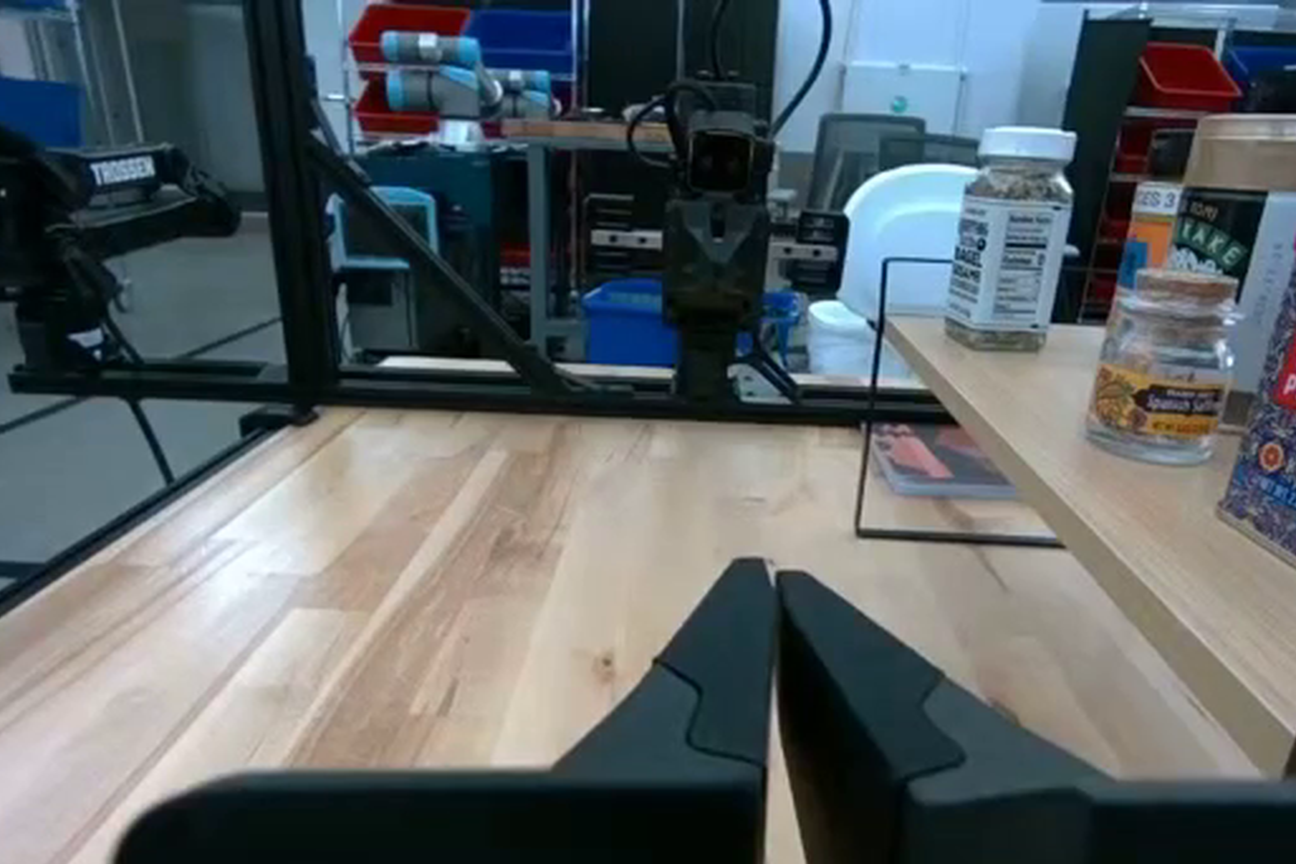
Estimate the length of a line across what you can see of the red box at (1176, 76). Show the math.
Actual size ≈ 50.5 cm
Endpoints: (1140, 73), (1233, 81)
Size in pixels = sqrt((1233 - 1140)^2 + (81 - 73)^2) = 93 px
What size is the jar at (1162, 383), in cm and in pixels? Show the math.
Actual size ≈ 6.1 cm
Endpoints: (1146, 457), (1188, 273)
Size in pixels = sqrt((1188 - 1146)^2 + (457 - 273)^2) = 189 px
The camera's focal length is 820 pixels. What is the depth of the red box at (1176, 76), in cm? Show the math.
Distance = focal length * actual size / size in pixels = 820 * 50.5 / 93 = 445.3 cm
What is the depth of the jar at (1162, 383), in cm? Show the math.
Distance = focal length * actual size / size in pixels = 820 * 6.1 / 189 = 26.5 cm
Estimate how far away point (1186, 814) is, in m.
0.04
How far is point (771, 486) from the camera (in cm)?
62.2
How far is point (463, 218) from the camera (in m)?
2.45
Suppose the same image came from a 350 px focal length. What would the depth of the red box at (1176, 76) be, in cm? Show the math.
Distance = focal length * actual size / size in pixels = 350 * 50.5 / 93 = 190.1 cm
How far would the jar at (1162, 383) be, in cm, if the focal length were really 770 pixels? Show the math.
Distance = focal length * actual size / size in pixels = 770 * 6.1 / 189 = 24.9 cm
